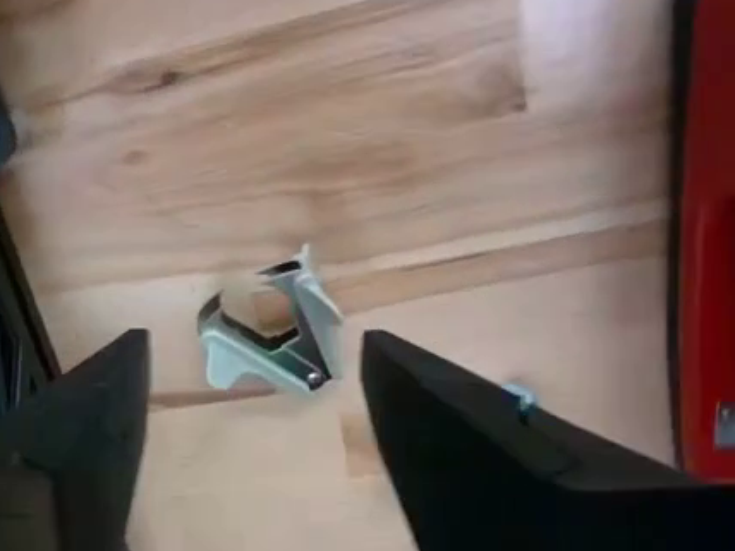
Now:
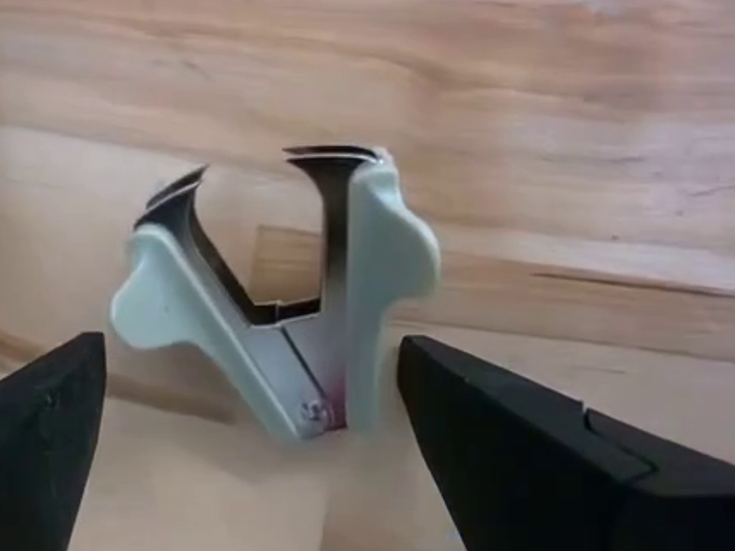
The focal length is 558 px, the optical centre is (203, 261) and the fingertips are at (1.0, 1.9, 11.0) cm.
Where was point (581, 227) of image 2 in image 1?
[410, 243]
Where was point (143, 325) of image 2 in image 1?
[222, 374]
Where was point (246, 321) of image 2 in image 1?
[266, 352]
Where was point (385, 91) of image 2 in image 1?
[294, 210]
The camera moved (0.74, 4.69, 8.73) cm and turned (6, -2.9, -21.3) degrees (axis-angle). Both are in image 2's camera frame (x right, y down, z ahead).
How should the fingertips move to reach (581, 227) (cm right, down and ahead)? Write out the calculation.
Match in image 1: (410, 243)
Lens distortion: small
With the camera's turn undone = (410, 243) rotated by (-6, 2.9, 21.3) degrees = (425, 385)
Parallax in y = 385 − 227 = 158 px
Pixels from centre = 385 − 261 = 124 px
Depth = (focal length × move down − pixels from centre × move ahead) / parallax = (558 × 4.69 − 124 × 8.73) / 158 = (2617.02 − 1082.52) / 158 = 1534.5 / 158 = 9.7 cm
Right of the camera = (x − centre x) × depth / focal length = (581 − 203) × 9.7 / 558 = 6.6 cm
Down from the camera = (y − centre y) × depth / focal length = (227 − 261) × 9.7 / 558 = -0.6 cm
Offset = (right, down, depth) − fingertips = (6.6, -0.6, 9.7) − (1.0, 1.9, 11.0) = (5.6, -2.5, -1.3) cm
Would closing now pinch that exact spot? no
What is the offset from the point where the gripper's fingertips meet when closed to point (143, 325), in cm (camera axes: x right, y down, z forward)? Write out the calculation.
Match in image 1: (222, 374)
Lens distortion: small
With the camera's turn undone = (222, 374) rotated by (-6, 2.9, 21.3) degrees = (196, 440)
Parallax in y = 440 − 325 = 115 px
Pixels from centre = 440 − 261 = 179 px
Depth = (focal length × move down − pixels from centre × move ahead) / parallax = (558 × 4.69 − 179 × 8.73) / 115 = (2617.02 − 1562.67) / 115 = 1054.35 / 115 = 9.2 cm
Right of the camera = (x − centre x) × depth / focal length = (143 − 203) × 9.2 / 558 = -1.0 cm
Down from the camera = (y − centre y) × depth / focal length = (325 − 261) × 9.2 / 558 = 1.1 cm
Offset = (right, down, depth) − fingertips = (-1.0, 1.1, 9.2) − (1.0, 1.9, 11.0) = (-2.0, -0.8, -1.8) cm
Would closing now pinch that exact spot? maybe
